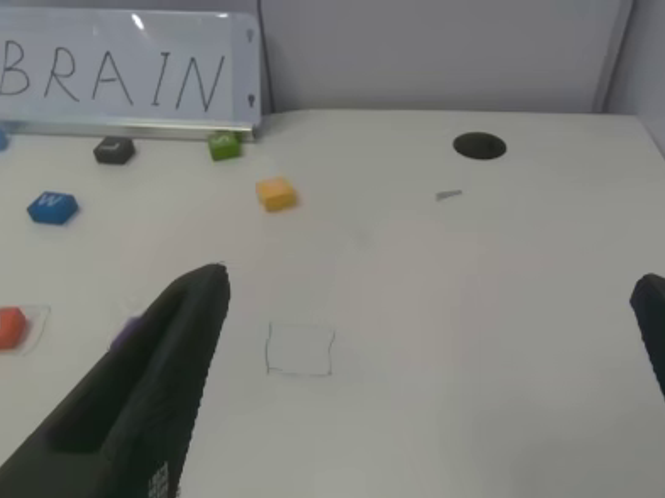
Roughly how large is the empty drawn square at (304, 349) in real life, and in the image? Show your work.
True span: about 4.8 cm
Edges: (266, 348), (330, 351)
Span in pixels = sqrt((330 - 266)^2 + (351 - 348)^2) = 64 px
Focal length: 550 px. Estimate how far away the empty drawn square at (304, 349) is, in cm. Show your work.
Depth = focal length * true span / span in pixels = 550 * 4.8 / 64 = 41.2 cm
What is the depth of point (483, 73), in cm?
65.0
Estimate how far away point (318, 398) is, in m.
0.374
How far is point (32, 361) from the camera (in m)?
0.393
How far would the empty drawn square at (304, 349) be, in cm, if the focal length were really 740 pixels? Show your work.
Depth = focal length * true span / span in pixels = 740 * 4.8 / 64 = 55.5 cm
